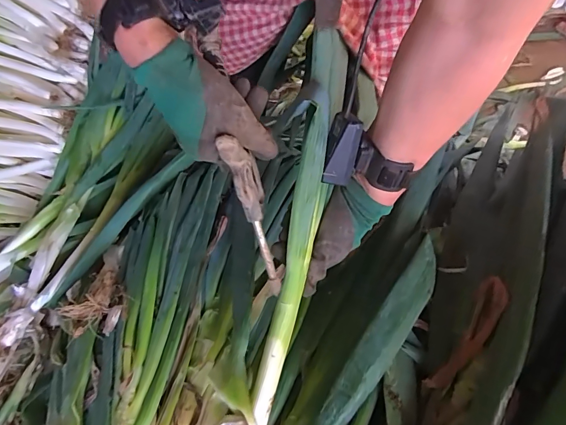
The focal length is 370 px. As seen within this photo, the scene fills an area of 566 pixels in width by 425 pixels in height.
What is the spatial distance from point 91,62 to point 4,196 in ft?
1.48

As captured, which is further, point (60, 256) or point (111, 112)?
point (111, 112)

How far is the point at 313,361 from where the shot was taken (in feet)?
1.54

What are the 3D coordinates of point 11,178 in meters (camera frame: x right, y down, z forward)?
(-0.739, -0.091, 0.964)

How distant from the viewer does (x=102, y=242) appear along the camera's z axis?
0.61 meters

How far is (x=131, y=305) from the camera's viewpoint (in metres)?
0.51

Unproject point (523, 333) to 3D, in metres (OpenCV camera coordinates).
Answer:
(0.223, 0.113, 0.369)

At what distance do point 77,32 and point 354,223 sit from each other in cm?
87.2

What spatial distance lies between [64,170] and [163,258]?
42.4 centimetres

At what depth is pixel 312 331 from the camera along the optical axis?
0.49 meters

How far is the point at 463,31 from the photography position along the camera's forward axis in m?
0.27

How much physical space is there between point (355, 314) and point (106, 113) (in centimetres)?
67.7

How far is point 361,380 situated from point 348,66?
0.38m

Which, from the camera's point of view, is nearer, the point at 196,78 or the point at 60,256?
the point at 196,78

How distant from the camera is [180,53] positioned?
0.30 meters

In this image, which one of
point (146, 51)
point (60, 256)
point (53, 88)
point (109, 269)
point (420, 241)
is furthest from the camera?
point (53, 88)

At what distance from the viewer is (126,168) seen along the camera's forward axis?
75.3cm

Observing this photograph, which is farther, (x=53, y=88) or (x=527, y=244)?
(x=53, y=88)

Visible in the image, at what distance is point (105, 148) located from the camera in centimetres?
75.8

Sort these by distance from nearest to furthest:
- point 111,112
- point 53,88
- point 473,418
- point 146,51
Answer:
point 146,51
point 473,418
point 111,112
point 53,88

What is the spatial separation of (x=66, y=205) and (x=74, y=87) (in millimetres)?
388

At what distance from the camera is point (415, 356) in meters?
0.43

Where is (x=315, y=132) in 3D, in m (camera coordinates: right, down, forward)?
(0.031, -0.077, 0.367)
